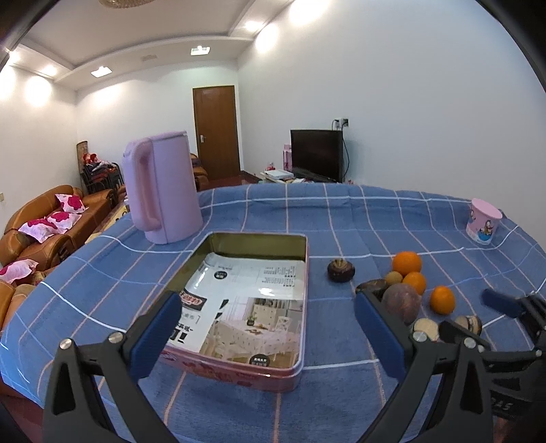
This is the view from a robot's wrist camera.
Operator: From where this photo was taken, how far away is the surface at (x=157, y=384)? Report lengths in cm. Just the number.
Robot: 13.7
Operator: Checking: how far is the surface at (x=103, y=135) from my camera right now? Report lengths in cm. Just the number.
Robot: 284.6
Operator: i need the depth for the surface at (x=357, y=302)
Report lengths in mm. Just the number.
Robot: 103
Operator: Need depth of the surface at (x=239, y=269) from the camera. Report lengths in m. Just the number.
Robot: 0.302
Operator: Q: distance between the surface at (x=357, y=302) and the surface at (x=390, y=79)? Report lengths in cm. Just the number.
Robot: 160.0
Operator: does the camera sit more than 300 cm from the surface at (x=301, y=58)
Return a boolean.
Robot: False
